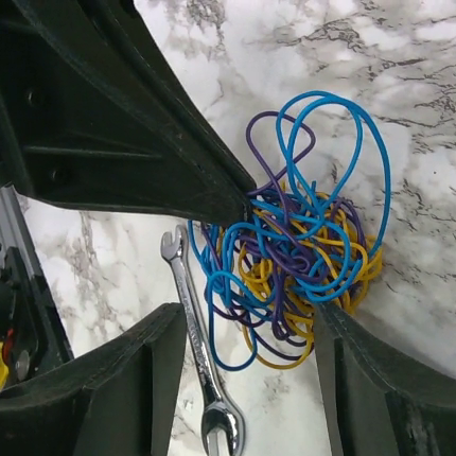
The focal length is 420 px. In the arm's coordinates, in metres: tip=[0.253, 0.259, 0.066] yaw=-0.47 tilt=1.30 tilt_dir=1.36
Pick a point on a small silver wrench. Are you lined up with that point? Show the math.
Small silver wrench: pixel (222, 414)
Going straight down, the gripper lands at: (285, 318)
Error right in the picture ≈ -0.068 m
Error up in the picture ≈ -0.038 m
Picture right, in the arm's axes = (cos(yaw), sin(yaw)) = (cos(-0.47), sin(-0.47)) = (0.892, -0.453)
Picture up, in the arm's axes = (-sin(yaw), cos(yaw)) = (0.453, 0.892)
Move = error right * picture right + error up * picture up = -0.068 * (0.892, -0.453) + (-0.038) * (0.453, 0.892) = (-0.078, -0.003) m
Target = tip + move = (0.253, 0.259) + (-0.078, -0.003) = (0.175, 0.256) m
Distance to move = sqrt((-0.078)^2 + (-0.003)^2) = 0.078 m
Lined up (within 0.02 m)? 0.078 >= 0.02, so no
